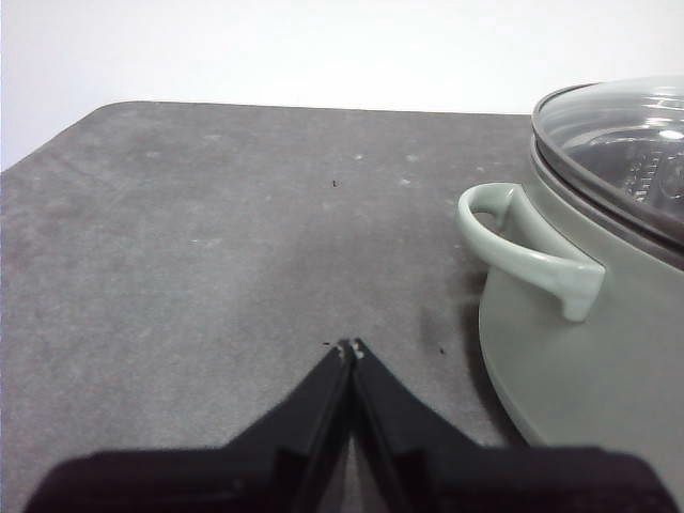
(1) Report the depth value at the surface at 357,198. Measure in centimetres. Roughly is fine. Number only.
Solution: 49
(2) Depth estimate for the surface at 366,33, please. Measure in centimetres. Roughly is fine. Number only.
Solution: 69
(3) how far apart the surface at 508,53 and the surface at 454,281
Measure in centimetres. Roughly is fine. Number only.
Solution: 48
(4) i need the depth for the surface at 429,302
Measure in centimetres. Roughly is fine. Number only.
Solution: 35
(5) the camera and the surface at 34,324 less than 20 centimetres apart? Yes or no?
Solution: No
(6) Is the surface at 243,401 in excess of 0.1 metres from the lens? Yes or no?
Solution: Yes
